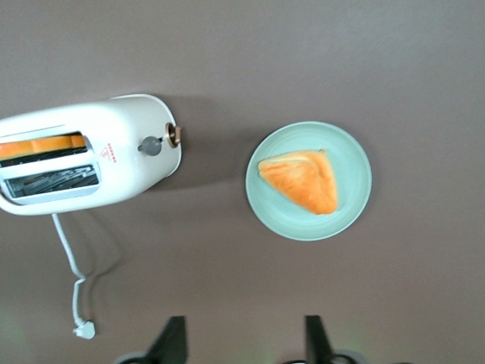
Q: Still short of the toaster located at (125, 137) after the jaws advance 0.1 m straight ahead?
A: yes
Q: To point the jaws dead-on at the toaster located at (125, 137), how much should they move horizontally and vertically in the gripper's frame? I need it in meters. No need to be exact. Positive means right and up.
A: [-0.16, 0.11]
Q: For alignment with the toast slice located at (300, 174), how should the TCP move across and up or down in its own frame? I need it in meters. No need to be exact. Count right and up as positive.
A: [0.06, 0.06]
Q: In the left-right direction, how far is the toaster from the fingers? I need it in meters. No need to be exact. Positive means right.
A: -0.16
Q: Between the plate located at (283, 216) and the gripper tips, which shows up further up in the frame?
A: the plate located at (283, 216)
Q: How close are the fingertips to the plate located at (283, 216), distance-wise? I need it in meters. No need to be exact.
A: 0.42
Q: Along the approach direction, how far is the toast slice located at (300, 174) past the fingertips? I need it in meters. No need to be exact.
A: 0.37
